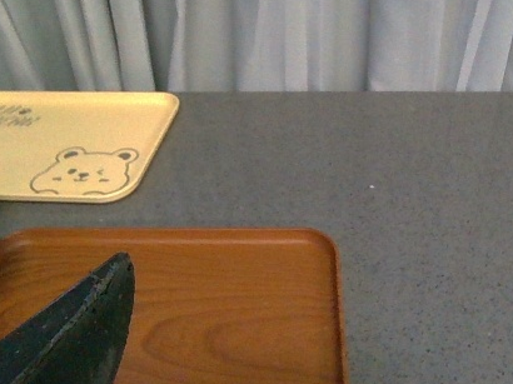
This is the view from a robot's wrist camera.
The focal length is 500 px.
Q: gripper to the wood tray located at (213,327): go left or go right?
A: Easy: left.
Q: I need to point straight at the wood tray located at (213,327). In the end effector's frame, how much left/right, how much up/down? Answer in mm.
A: Go 73 mm to the left and 227 mm down.
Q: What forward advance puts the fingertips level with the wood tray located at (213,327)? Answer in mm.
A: About 182 mm.
